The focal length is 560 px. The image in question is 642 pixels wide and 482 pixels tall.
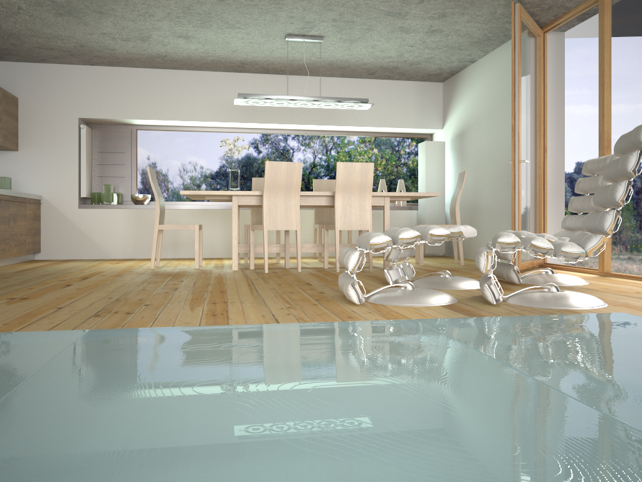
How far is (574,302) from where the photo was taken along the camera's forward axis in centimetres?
294

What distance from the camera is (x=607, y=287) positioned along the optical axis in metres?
3.89

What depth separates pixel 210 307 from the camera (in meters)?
2.96

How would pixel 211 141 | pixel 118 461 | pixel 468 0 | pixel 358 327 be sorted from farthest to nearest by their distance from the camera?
pixel 211 141 > pixel 468 0 > pixel 358 327 > pixel 118 461

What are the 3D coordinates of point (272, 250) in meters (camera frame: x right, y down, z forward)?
(-0.51, 0.28, 5.86)

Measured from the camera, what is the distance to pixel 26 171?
6.90 metres

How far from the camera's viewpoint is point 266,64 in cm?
701

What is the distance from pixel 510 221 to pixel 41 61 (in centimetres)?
593

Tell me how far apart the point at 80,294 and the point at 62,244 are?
3.88 m

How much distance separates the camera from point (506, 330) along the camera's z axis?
91.6 inches

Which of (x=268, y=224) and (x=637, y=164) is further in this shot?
(x=268, y=224)

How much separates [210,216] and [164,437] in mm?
6269

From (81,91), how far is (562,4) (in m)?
5.58

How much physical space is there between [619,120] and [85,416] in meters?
4.67

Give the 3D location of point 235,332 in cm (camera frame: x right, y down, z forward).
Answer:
(-35, 44, 229)

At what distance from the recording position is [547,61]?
572cm

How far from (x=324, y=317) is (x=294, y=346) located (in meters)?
0.64

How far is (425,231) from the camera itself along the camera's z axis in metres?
3.09

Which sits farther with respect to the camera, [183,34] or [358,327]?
[183,34]

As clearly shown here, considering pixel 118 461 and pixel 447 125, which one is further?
pixel 447 125

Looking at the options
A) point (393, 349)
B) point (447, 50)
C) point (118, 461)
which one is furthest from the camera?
point (447, 50)

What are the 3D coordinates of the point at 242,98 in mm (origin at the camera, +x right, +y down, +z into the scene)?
(-804, -1292, 5727)

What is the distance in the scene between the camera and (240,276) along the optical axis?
472 centimetres
